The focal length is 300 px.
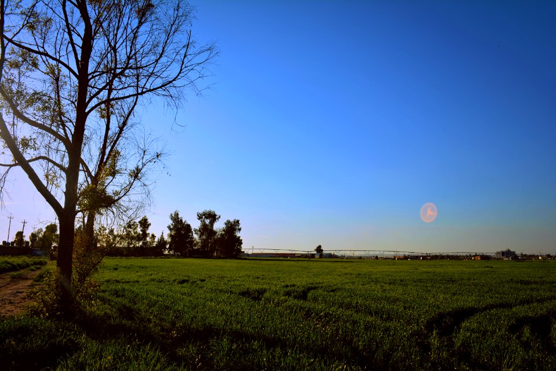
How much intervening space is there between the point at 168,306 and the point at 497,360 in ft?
34.0

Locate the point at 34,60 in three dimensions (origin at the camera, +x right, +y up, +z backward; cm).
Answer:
(-843, 432, -1025)

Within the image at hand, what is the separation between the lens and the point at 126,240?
11.0m

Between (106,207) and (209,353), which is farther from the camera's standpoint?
(106,207)

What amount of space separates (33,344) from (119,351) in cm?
190

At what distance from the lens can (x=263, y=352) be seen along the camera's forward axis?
6070 millimetres

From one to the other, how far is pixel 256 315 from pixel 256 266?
39.4 metres

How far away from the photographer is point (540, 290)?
57.0ft

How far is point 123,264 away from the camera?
47656 millimetres

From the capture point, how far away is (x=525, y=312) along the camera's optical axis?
35.2ft

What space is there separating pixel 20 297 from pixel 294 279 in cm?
1665

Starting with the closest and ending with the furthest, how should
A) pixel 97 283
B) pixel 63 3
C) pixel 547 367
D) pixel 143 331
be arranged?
pixel 547 367 < pixel 143 331 < pixel 63 3 < pixel 97 283

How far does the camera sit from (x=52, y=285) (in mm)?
9070

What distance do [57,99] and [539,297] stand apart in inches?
889

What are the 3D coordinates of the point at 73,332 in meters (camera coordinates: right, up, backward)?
(-4.97, -3.57, -7.21)

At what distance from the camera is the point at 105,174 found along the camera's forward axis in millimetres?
10156

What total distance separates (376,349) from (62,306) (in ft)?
29.7

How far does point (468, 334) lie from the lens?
26.1 ft

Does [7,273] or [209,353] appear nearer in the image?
[209,353]

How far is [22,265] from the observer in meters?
40.9

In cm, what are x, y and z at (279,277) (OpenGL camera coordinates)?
(12, -781, -2505)

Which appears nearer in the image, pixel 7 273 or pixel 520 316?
pixel 520 316

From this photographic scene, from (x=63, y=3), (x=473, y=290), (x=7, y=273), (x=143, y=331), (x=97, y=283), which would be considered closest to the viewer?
(x=143, y=331)
